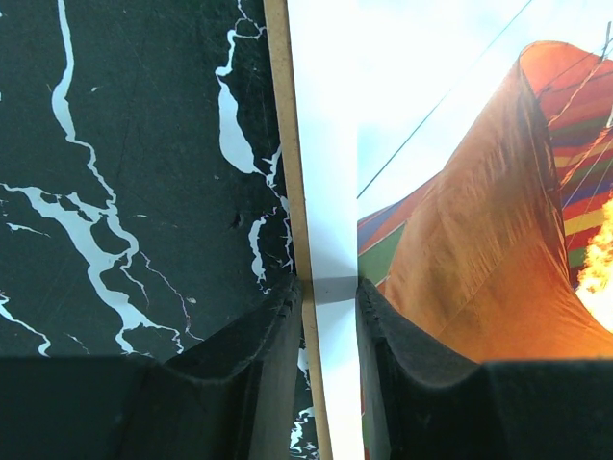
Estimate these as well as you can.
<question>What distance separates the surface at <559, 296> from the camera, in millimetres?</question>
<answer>Approx. 159 millimetres.</answer>
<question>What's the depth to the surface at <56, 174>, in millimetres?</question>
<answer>Approx. 124 millimetres.</answer>
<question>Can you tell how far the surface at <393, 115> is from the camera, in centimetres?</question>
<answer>Approx. 11.5 centimetres.</answer>
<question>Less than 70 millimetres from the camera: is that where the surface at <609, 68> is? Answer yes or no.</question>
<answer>No.</answer>
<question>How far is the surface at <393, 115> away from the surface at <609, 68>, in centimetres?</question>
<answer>Approx. 6.2 centimetres.</answer>
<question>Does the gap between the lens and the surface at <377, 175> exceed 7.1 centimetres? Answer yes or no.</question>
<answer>Yes.</answer>
